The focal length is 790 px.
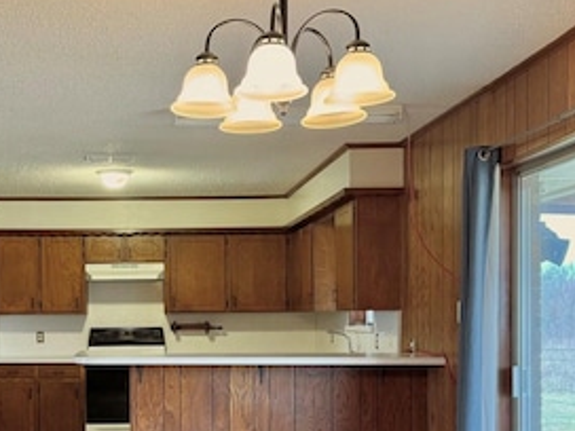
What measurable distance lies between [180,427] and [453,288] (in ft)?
5.96

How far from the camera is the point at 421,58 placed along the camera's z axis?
12.7 feet

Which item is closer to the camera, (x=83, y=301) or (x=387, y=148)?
(x=387, y=148)

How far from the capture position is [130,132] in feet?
16.3

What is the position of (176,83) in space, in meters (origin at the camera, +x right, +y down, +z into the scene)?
(-0.56, -0.65, 4.01)

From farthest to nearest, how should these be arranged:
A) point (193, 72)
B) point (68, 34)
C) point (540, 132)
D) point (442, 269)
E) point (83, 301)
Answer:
1. point (83, 301)
2. point (442, 269)
3. point (540, 132)
4. point (68, 34)
5. point (193, 72)

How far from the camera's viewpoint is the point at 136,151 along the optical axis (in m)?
5.56

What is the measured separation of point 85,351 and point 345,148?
350 cm

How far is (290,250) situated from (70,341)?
7.80 ft

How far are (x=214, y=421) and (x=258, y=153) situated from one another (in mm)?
1979

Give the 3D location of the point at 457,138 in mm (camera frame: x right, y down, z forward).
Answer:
(919, -408, 4806)

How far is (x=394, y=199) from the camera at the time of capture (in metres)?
5.74

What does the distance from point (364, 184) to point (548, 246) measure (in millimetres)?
1849

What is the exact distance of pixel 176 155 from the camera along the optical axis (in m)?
5.78

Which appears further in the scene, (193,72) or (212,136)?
(212,136)

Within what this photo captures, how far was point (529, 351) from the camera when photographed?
13.3 feet

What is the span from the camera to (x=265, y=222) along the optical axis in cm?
788

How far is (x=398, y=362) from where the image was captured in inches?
189

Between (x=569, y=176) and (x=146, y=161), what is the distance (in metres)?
3.11

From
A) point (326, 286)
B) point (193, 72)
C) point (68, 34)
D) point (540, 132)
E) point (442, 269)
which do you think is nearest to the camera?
point (193, 72)

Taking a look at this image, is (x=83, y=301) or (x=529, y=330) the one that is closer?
(x=529, y=330)

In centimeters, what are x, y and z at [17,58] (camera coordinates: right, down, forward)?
(-119, -70, 348)

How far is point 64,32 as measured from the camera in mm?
3217
